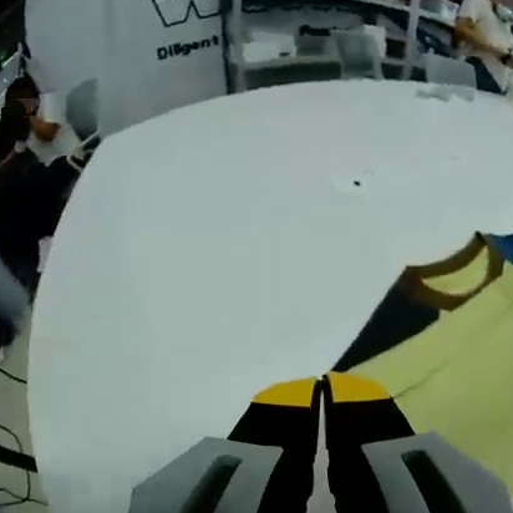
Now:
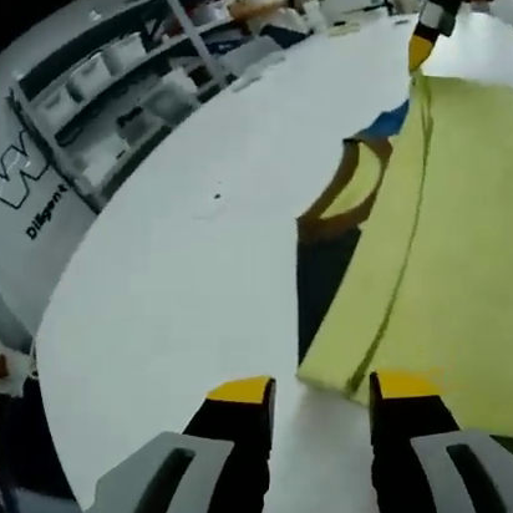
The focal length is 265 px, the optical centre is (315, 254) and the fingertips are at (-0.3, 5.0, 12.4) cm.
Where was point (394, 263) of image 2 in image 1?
[444, 354]
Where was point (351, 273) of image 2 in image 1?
[411, 343]
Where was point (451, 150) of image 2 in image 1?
out of view
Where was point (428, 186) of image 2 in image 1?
[502, 323]
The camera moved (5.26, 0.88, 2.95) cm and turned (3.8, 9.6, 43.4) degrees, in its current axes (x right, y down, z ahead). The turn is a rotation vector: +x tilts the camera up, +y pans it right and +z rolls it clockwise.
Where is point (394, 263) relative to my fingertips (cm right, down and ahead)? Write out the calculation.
Same point in image 1: (444, 354)
Lens distortion: too large to triangulate
Estimated depth ≈ 16.3 cm
Right of the camera ≈ 5.0 cm
Down from the camera ≈ 0.5 cm
Offset = (right, down, depth) - fingertips = (5.0, 0.5, 16.3) - (-0.3, 5.0, 12.4) = (5.3, -4.5, 3.9) cm
Is that point where the fingertips would close? no
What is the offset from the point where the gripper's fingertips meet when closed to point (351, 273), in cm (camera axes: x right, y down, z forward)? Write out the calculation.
Same point in image 1: (411, 343)
Lens distortion: too large to triangulate
Estimated depth ≈ 16.8 cm
Right of the camera = (x - centre x) · depth / focal length = (351 - 315) · 16.8 / 265 = 2.3 cm
Down from the camera = (y - centre y) · depth / focal length = (273 - 254) · 16.8 / 265 = 1.2 cm
Offset = (right, down, depth) - fingertips = (2.3, 1.2, 16.8) - (-0.3, 5.0, 12.4) = (2.6, -3.8, 4.4) cm
Is that point where the fingertips would close? no
